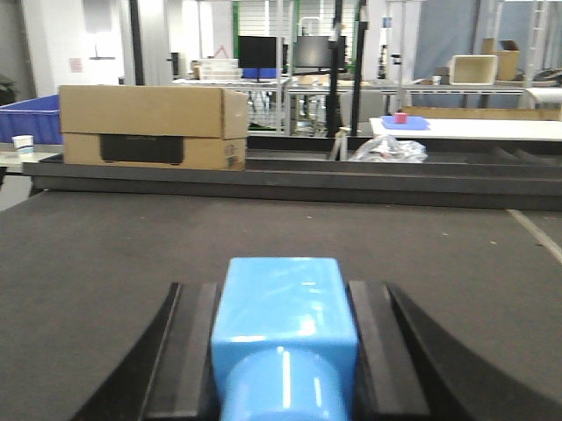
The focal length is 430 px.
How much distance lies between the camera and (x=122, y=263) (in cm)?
81.5

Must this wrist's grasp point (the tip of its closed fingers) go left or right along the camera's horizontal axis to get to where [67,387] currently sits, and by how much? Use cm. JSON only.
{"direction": "left", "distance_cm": 25.9}

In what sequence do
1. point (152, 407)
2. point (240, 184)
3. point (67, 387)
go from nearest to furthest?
point (152, 407), point (67, 387), point (240, 184)

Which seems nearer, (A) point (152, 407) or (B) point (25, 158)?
(A) point (152, 407)

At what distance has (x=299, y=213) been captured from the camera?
1.04 m

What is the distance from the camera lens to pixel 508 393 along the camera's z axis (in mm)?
72

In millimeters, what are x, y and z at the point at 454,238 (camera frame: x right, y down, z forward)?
(363, 87, 906)

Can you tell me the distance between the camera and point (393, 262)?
80.9cm

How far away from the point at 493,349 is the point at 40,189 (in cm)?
121.9

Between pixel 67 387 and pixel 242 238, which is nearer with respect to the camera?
pixel 67 387

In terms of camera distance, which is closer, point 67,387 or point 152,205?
point 67,387

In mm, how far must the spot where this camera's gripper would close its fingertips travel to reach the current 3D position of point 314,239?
796

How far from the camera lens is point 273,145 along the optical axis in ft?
6.52

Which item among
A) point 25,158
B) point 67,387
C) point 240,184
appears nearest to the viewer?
point 67,387

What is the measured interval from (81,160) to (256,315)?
4.113ft

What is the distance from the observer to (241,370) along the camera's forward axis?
8.4 centimetres

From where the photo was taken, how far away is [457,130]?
2.20 meters

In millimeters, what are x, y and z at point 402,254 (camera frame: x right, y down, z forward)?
(236, 113, 838)

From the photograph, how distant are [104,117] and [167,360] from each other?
46.96 inches

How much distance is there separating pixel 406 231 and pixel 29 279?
2.423 ft

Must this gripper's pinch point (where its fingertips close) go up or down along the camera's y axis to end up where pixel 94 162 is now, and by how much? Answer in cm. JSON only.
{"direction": "up", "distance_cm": 12.5}

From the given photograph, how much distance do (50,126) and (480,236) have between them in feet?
5.59

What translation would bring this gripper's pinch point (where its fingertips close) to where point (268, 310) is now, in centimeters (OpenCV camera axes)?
(-0.3, -0.5, -2.5)

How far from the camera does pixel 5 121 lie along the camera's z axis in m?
1.81

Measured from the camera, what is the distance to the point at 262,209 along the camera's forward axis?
1.07 m

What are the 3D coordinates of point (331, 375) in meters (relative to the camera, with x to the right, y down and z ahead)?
(0.010, 0.035, 0.084)

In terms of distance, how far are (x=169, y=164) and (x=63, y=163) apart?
305 millimetres
